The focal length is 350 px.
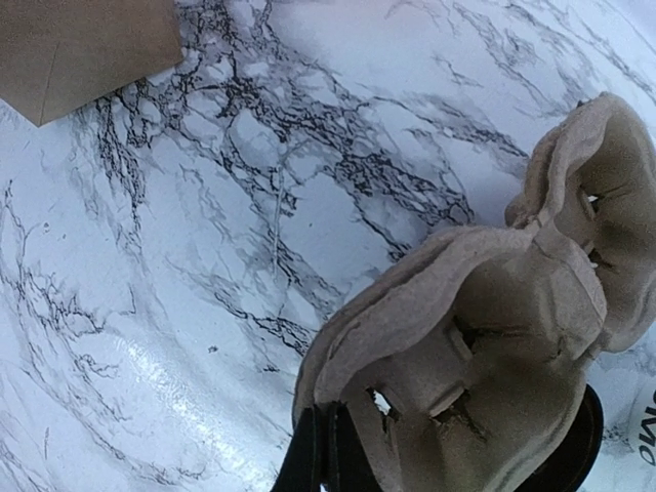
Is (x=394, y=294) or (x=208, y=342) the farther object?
(x=208, y=342)

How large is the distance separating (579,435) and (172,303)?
0.806 feet

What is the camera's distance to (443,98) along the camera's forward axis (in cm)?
18.8

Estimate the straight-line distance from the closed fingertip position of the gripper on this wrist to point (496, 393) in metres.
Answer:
0.080

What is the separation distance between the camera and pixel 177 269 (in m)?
0.180

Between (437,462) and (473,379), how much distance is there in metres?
0.040

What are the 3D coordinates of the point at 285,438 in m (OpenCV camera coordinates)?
(-0.018, 0.102, 0.166)

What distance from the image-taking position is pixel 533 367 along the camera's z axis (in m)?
0.116

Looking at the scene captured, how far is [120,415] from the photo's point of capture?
0.170 meters

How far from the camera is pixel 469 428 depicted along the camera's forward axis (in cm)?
12.3

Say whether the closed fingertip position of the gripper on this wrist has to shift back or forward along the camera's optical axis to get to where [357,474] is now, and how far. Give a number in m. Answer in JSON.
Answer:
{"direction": "back", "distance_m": 0.032}

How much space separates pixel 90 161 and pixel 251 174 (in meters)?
0.114

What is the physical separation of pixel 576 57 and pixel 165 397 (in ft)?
1.168

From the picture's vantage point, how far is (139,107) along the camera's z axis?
0.196 metres

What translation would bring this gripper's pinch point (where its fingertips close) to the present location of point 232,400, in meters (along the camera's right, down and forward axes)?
(-0.047, 0.030, 0.076)

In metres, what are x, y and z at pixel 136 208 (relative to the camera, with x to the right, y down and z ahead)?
(-0.106, -0.020, 0.186)

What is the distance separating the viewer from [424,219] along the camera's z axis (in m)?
0.178

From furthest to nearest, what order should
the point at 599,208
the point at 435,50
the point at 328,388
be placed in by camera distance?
the point at 435,50, the point at 599,208, the point at 328,388

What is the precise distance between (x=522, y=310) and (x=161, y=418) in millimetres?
188

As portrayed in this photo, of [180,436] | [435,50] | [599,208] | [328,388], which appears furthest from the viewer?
[435,50]

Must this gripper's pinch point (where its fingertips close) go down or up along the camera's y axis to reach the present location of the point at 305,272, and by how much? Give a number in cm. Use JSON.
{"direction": "up", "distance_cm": 3.7}

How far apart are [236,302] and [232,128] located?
0.318ft

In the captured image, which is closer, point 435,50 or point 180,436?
point 180,436

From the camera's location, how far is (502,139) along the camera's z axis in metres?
0.183

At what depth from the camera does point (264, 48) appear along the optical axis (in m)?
0.197

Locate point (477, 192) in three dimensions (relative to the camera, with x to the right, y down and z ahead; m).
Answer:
(0.086, -0.028, 0.179)
